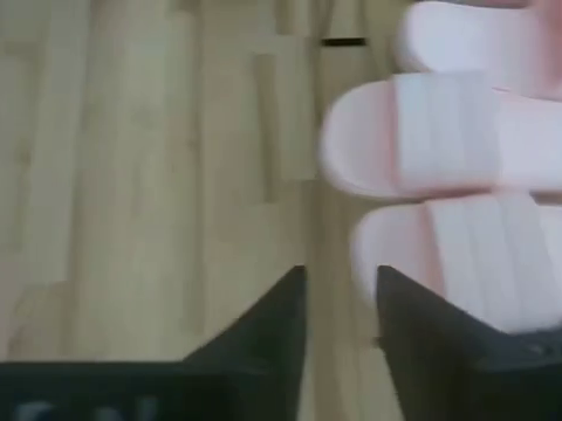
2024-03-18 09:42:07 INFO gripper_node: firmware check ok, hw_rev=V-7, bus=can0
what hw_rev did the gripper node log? V-7
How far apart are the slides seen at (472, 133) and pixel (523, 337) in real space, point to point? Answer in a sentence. My estimate is 0.144 meters.
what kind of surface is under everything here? light wood planks
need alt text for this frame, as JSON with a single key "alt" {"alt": "Blurry view past dark gripper fingers of pale pink slip-on footwear on a wooden surface"}
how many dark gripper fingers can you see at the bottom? two
